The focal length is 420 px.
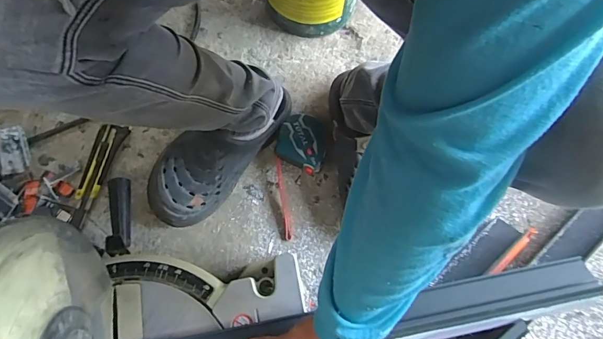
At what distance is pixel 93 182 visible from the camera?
2.083 ft

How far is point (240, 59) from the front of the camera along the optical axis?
2.378 feet

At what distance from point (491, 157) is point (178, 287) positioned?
0.434 meters

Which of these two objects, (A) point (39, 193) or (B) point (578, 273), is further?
(A) point (39, 193)

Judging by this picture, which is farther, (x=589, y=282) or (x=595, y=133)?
(x=589, y=282)

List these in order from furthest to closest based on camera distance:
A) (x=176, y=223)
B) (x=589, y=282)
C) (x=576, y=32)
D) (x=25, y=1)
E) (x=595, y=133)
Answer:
(x=176, y=223) → (x=589, y=282) → (x=25, y=1) → (x=595, y=133) → (x=576, y=32)

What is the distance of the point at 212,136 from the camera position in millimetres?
597

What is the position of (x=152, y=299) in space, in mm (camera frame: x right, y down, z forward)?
(-186, 161, 531)

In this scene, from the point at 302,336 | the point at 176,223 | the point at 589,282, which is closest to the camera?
the point at 302,336

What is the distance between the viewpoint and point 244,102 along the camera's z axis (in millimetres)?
528

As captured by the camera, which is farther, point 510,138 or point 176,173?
point 176,173

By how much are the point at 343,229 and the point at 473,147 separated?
0.176 metres

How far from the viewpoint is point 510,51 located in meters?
0.181

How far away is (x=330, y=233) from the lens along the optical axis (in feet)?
2.082

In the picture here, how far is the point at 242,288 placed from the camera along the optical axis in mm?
536

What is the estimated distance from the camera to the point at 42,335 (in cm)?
33.3

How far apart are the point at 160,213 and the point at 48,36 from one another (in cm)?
34.7

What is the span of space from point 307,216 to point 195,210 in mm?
166

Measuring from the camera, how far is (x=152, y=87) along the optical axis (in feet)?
1.286

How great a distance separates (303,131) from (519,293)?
35.7cm

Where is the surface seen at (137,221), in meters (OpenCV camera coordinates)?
(-0.248, 0.077, 0.635)

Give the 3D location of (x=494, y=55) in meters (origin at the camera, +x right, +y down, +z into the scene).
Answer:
(0.087, -0.051, 0.185)

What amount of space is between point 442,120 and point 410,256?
0.112m
